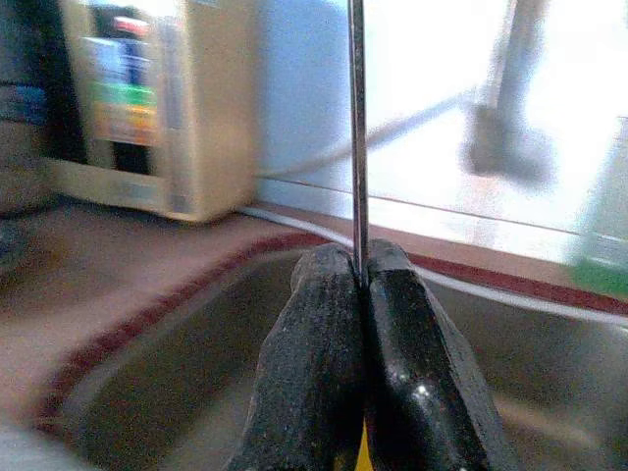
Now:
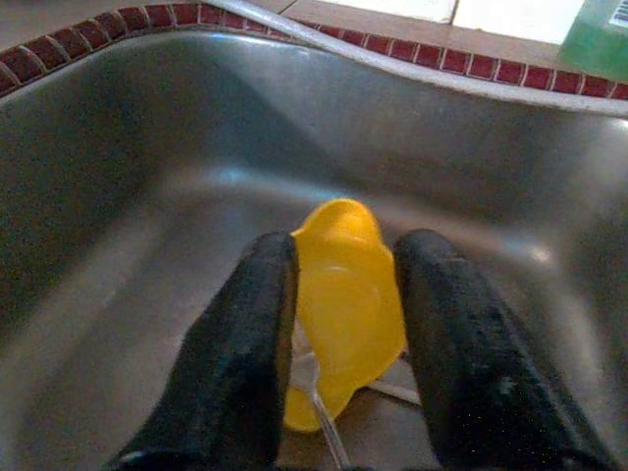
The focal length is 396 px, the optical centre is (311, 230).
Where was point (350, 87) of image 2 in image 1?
hidden
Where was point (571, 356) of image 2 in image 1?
out of view
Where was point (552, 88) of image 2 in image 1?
[562, 300]
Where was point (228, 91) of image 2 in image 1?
hidden
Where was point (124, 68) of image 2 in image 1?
[259, 273]
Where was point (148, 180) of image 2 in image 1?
hidden
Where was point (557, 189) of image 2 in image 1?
[584, 378]
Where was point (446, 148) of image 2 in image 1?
[486, 339]
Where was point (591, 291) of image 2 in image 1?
out of view
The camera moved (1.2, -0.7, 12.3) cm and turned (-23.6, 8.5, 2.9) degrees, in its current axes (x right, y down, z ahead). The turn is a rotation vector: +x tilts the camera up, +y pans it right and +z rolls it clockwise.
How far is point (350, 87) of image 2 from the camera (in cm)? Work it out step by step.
Same point in image 1: hidden, so can't triangulate
Estimated depth ≈ 28.9 cm
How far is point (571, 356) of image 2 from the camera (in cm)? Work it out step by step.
Same point in image 1: out of view, so can't triangulate
Estimated depth ≈ 28.4 cm
